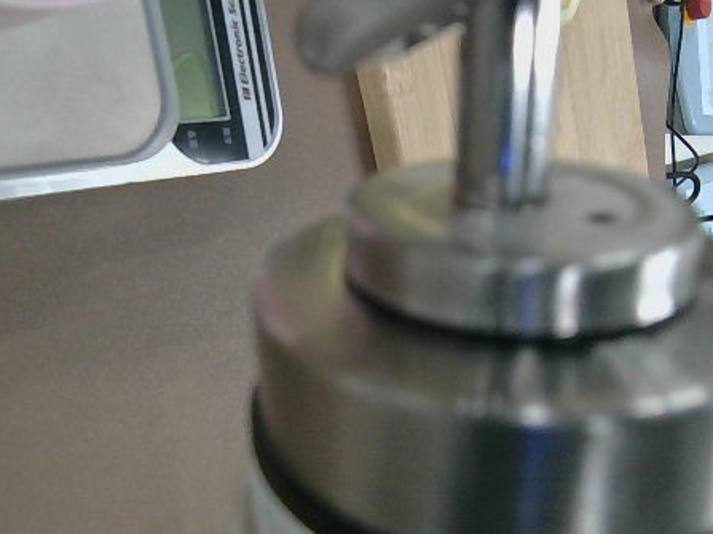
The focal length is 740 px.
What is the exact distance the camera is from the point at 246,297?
0.298 metres

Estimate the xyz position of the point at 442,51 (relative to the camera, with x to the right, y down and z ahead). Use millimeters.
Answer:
(41, -102, 355)

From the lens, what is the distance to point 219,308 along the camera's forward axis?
0.289m

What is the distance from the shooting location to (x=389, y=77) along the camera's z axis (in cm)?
33.1

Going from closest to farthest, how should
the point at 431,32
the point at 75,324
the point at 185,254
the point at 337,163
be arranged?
the point at 431,32 → the point at 75,324 → the point at 185,254 → the point at 337,163

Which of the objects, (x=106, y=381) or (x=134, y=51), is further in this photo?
(x=106, y=381)

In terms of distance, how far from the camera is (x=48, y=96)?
0.211 metres

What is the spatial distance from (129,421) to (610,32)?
14.51 inches

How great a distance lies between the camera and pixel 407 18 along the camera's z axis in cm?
20.1

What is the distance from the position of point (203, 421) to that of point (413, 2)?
0.563 feet

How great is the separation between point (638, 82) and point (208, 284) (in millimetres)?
359

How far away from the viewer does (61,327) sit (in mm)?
249

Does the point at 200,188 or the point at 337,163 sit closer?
the point at 200,188

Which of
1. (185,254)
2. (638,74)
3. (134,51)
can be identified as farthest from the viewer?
(638,74)

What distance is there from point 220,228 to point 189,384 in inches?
2.41

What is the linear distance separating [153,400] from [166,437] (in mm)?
15

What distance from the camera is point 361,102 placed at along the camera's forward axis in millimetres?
341

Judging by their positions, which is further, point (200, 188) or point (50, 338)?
point (200, 188)

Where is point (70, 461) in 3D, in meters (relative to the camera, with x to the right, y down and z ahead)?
(-0.096, 0.065, 0.249)

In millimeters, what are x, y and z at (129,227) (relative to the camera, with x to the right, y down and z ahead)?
(-80, -14, 266)

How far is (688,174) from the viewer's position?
2.349 feet

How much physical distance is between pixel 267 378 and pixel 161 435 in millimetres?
45

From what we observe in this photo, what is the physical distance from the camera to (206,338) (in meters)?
0.285
